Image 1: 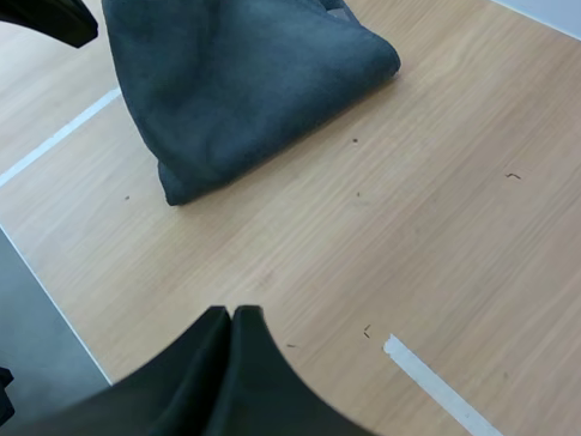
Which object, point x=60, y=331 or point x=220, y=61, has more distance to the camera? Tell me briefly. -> Point x=60, y=331 lies farther out.
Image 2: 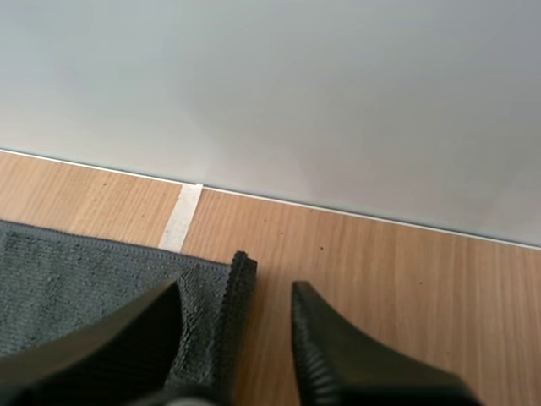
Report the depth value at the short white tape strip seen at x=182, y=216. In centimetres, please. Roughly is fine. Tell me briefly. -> 17 centimeters, roughly.
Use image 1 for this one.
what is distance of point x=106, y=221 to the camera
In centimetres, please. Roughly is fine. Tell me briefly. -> 37 centimeters from the camera.
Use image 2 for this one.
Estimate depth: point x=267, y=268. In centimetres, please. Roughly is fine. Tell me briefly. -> The camera is 15 centimeters from point x=267, y=268.
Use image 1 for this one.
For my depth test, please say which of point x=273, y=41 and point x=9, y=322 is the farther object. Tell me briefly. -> The more distant is point x=9, y=322.
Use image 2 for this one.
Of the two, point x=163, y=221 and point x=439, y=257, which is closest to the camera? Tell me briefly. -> Closer: point x=439, y=257
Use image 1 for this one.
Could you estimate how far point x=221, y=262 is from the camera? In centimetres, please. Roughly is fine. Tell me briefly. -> 34 centimeters, roughly.
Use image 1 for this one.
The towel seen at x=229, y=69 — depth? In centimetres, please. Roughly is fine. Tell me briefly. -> I'd estimate 38 centimeters.
